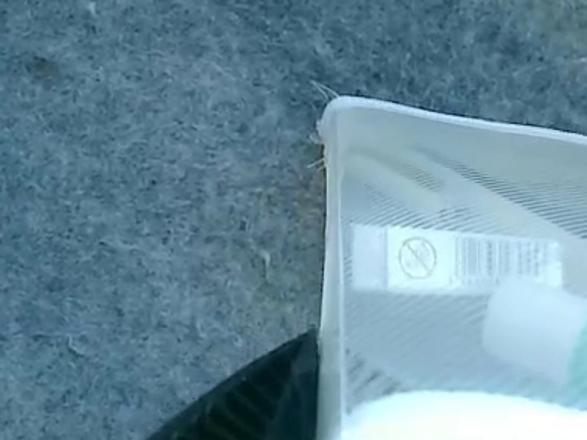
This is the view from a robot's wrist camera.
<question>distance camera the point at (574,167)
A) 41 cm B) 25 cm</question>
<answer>B</answer>
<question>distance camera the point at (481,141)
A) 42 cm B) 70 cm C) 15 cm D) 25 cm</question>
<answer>D</answer>
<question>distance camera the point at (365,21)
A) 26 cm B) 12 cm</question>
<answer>A</answer>
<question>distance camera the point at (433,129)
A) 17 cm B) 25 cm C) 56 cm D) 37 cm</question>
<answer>B</answer>
